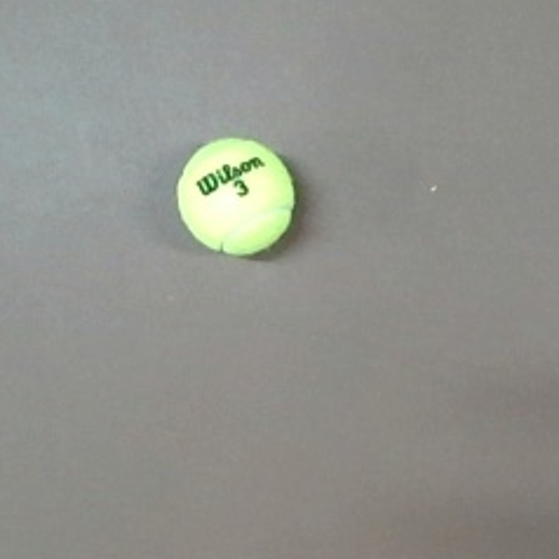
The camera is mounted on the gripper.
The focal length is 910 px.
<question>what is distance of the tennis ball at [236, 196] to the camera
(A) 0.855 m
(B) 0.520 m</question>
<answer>(B) 0.520 m</answer>
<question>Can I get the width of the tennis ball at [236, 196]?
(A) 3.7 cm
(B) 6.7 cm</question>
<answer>(B) 6.7 cm</answer>
